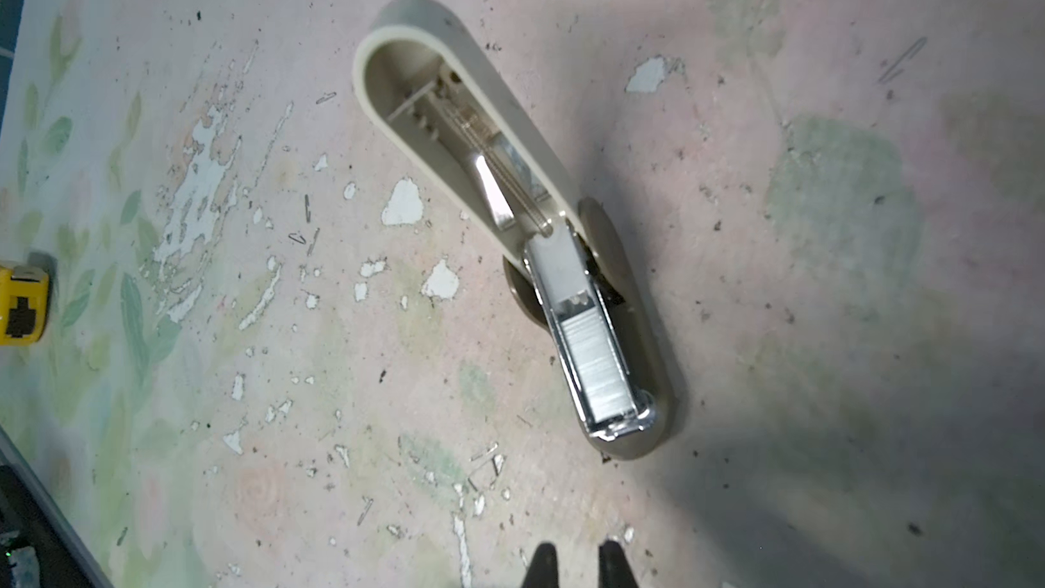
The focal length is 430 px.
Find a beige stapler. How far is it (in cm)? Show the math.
Location: (436, 97)
Endpoints: (382, 10), (666, 429)
Apparent size = √((666 − 382)² + (429 − 10)²) = 506 px
Physical size ≈ 10.6 cm
Depth = focal length × physical size / apparent size = 430 × 10.6 / 506 = 9.0 cm
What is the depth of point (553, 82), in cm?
14.3
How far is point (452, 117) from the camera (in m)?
0.093
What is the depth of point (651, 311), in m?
0.126
